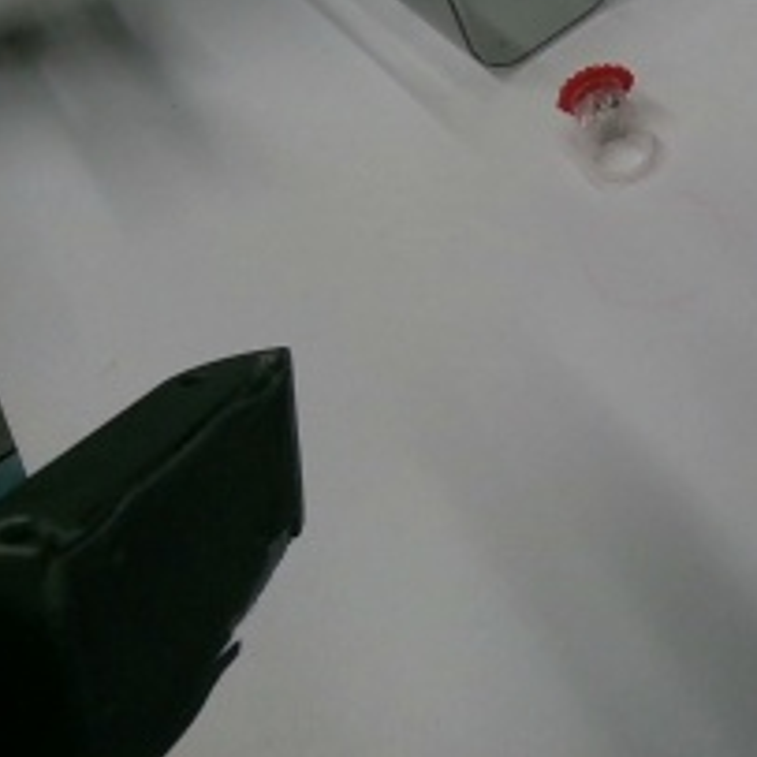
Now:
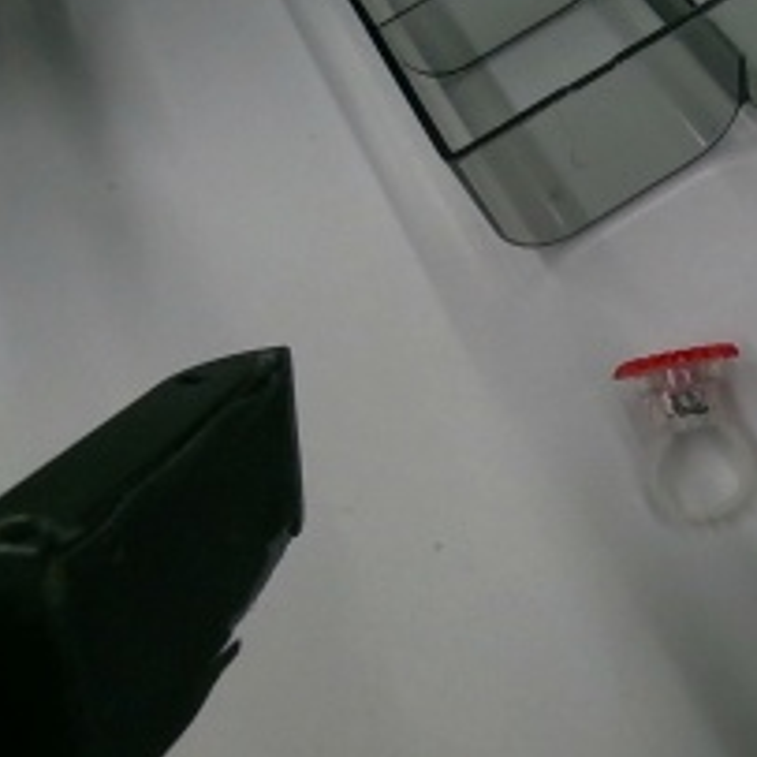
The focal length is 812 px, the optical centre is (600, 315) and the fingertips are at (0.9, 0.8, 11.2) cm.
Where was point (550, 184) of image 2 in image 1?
[500, 9]
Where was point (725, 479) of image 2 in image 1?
[637, 157]
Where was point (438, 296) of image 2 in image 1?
[432, 113]
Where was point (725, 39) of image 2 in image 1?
out of view
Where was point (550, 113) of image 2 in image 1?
out of view
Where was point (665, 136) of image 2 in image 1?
out of view
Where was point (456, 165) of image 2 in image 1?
out of view
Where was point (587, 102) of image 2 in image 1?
out of view
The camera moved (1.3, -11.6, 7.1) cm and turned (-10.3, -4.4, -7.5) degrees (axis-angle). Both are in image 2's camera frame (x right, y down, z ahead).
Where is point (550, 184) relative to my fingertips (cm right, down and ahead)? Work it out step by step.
In image 1: (500, 9)
Lens distortion: small
With the camera's turn undone = (500, 9) rotated by (10.3, 4.4, 7.5) degrees = (611, -177)
Disparity in y = -177 - 184 = -361 px
Pixels from centre = -177 - 315 = -492 px
Depth = (focal length * move down - pixels from centre * move ahead) / disparity = (812 * (-11.6) - (-492) * 7.1) / (-361) = (-9419.2 - (-3493.2)) / (-361) = -5926 / (-361) = 16.4 cm
Right of the camera = (x - centre x) * depth / focal length = (550 - 600) * 16.4 / 812 = -1.0 cm
Down from the camera = (y - centre y) * depth / focal length = (184 - 315) * 16.4 / 812 = -2.6 cm
From the fingertips = (right, down, depth) - fingertips = (-1.0, -2.6, 16.4) - (0.9, 0.8, 11.2) = (-1.9, -3.4, 5.2) cm
Between the fingers? no
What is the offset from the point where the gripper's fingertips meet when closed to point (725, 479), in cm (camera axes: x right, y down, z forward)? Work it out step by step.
In image 1: (637, 157)
Lens distortion: small
With the camera's turn undone = (637, 157) rotated by (10.3, 4.4, 7.5) degrees = (735, 8)
Disparity in y = 8 - 479 = -471 px
Pixels from centre = 8 - 315 = -307 px
Depth = (focal length * move down - pixels from centre * move ahead) / disparity = (812 * (-11.6) - (-307) * 7.1) / (-471) = (-9419.2 - (-2179.7)) / (-471) = -7239.5 / (-471) = 15.4 cm
Right of the camera = (x - centre x) * depth / focal length = (725 - 600) * 15.4 / 812 = 2.4 cm
Down from the camera = (y - centre y) * depth / focal length = (479 - 315) * 15.4 / 812 = 3.1 cm
From the fingertips = (right, down, depth) - fingertips = (2.4, 3.1, 15.4) - (0.9, 0.8, 11.2) = (1.5, 2.3, 4.2) cm
Between the fingers? no
